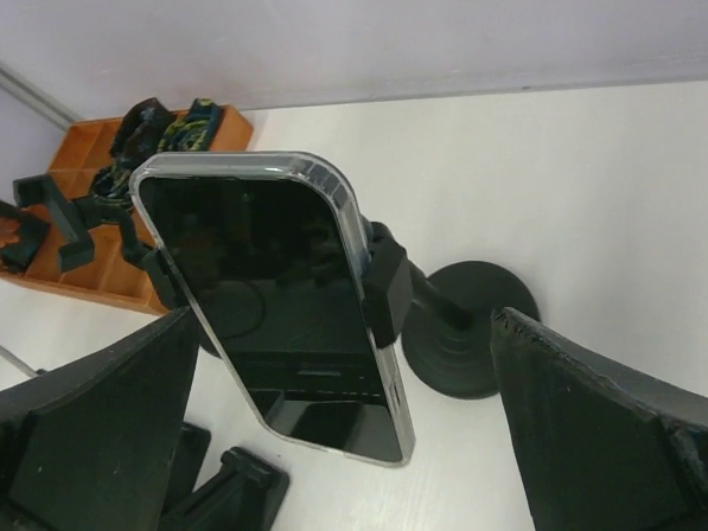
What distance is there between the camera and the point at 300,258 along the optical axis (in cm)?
15.3

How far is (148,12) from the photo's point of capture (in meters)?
0.572

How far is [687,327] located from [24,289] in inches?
32.20

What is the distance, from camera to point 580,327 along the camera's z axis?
38.0 centimetres

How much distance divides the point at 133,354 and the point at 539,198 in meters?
0.396

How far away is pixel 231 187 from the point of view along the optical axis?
143 millimetres

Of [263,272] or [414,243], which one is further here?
[414,243]

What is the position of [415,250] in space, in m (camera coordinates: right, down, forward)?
(0.056, -0.014, 0.472)

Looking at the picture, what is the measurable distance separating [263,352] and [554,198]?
32.3 cm

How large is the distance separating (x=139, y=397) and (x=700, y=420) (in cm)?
9.9

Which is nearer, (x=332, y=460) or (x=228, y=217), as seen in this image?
(x=228, y=217)

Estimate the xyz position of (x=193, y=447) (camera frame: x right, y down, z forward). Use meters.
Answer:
(-0.151, 0.171, 0.481)

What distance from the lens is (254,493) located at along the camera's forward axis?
421mm

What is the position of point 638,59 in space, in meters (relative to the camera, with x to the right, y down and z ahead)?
(0.241, -0.175, 0.432)

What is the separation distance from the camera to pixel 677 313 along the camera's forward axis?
1.165ft

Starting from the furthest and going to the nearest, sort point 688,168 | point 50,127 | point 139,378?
point 50,127, point 688,168, point 139,378

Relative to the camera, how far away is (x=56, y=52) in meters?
0.719

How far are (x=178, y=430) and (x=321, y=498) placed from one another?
0.323 meters

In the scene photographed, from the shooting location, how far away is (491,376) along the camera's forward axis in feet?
1.265

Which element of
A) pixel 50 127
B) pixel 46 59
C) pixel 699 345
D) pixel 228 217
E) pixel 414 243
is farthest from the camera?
pixel 50 127

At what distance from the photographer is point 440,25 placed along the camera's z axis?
1.525ft

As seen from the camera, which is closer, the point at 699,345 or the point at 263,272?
the point at 263,272
